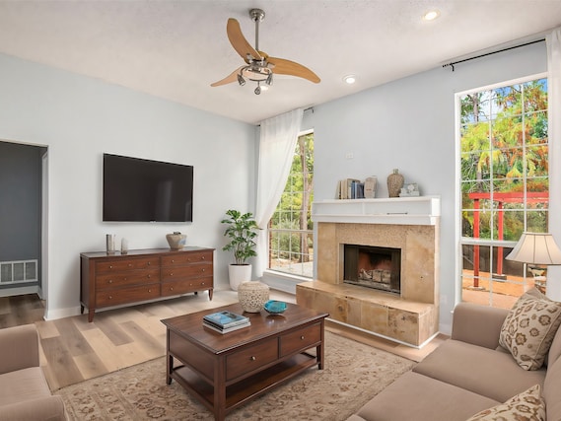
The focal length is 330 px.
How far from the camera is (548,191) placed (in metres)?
2.95

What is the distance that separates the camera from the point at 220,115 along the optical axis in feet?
17.8

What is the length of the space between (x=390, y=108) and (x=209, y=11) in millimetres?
2386

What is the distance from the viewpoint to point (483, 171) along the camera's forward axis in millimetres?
3436

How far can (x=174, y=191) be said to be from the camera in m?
4.81

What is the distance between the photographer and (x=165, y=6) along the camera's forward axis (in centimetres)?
261

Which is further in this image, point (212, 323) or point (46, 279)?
point (46, 279)

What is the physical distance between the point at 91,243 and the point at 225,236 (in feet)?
6.69

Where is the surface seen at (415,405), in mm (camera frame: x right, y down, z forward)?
(594, 859, 1441)

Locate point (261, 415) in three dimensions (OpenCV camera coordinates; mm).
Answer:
(-118, 1293, 2051)

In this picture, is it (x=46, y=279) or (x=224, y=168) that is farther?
(x=224, y=168)

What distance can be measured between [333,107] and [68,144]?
3466 millimetres

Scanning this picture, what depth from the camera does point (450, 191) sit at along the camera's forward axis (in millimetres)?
3504

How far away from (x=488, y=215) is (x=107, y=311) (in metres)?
4.58

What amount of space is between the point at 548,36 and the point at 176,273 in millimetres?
4683

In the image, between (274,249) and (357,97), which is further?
(274,249)

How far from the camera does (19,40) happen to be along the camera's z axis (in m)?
3.17

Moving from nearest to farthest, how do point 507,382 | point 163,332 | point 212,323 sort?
point 507,382 < point 212,323 < point 163,332

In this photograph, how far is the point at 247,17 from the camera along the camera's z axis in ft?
8.93

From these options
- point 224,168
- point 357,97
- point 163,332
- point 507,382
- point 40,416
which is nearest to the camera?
point 40,416

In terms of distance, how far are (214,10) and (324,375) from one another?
305cm

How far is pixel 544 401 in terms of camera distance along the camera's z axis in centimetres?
100

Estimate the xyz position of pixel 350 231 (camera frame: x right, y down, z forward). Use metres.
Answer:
(0.90, 0.27, 4.22)
